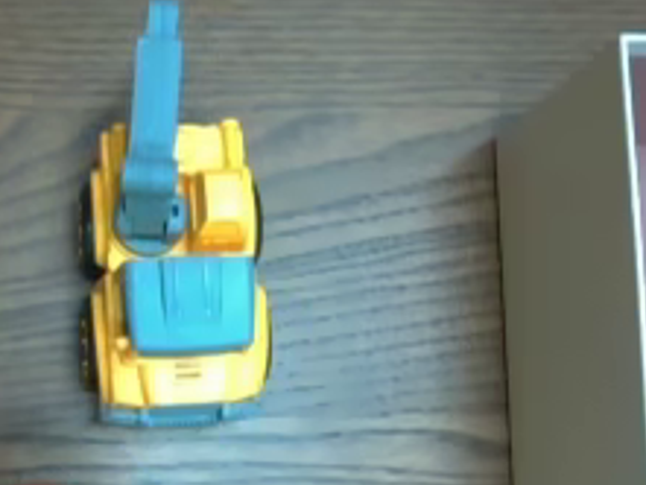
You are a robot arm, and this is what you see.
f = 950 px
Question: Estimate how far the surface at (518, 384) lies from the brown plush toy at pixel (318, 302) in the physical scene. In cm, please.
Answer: I'd need a view that shows the brown plush toy, and this one doesn't.

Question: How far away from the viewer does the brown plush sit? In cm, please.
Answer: I can't tell, because I don't see any brown plush.

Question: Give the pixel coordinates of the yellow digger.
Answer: (173, 276)

